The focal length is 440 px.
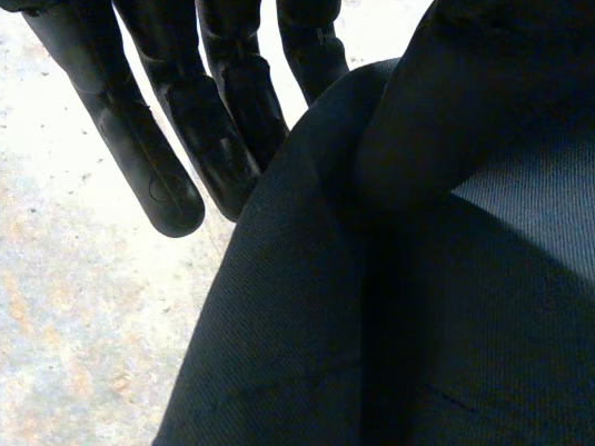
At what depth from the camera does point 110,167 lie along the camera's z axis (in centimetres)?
80.8

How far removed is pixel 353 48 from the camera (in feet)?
3.484

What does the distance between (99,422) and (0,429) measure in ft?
0.463

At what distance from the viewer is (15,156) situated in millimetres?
764

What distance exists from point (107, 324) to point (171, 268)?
143mm

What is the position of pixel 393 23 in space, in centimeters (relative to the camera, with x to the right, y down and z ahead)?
(24.4, -50.9, 111.7)

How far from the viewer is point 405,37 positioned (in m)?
1.120

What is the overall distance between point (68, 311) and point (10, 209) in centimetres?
20.4

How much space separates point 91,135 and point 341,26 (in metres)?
0.643

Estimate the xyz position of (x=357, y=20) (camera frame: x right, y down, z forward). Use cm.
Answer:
(14.9, -50.4, 108.9)

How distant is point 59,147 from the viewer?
79.0 cm

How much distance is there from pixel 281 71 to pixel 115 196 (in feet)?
1.501

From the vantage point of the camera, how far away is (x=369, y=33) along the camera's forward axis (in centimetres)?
108.8

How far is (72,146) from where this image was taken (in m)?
0.798

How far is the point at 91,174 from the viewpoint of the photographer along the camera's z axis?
2.605 feet

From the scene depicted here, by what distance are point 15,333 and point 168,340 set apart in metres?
0.242

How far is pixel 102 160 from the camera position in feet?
2.645

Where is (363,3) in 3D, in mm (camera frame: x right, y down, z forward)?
(166, -557, 1110)
